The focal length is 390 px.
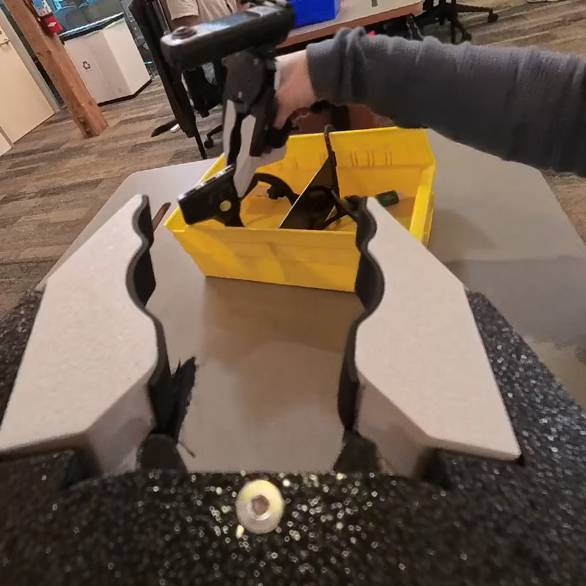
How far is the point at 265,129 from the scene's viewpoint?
37.3 cm

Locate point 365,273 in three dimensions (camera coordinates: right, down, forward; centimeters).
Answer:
(1.8, -0.6, 10.6)

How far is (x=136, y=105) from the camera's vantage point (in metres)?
3.763

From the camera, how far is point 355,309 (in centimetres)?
44.8

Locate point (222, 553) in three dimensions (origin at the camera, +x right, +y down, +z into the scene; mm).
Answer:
(-9, 30, 50)

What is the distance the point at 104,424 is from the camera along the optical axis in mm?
64

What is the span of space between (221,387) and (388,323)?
14.04 inches

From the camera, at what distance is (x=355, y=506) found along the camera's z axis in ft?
0.182

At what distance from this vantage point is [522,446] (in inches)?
2.69

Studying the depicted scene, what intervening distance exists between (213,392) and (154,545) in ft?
1.243

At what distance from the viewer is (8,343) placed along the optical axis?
0.073 m

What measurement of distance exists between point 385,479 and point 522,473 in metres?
0.022

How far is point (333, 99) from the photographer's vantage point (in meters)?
0.376

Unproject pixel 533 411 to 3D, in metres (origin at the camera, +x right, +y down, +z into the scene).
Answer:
(0.039, 0.018, 0.073)

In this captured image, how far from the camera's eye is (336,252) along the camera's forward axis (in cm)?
40.5

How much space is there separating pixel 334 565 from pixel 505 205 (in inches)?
21.18
